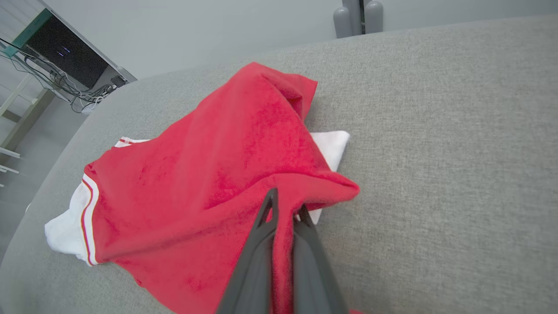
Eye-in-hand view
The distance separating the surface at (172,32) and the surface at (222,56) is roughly 6.7 inches.
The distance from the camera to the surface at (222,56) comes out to 28.3 inches.
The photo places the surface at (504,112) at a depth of 5.6 inches.
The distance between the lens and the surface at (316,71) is 9.4 inches.
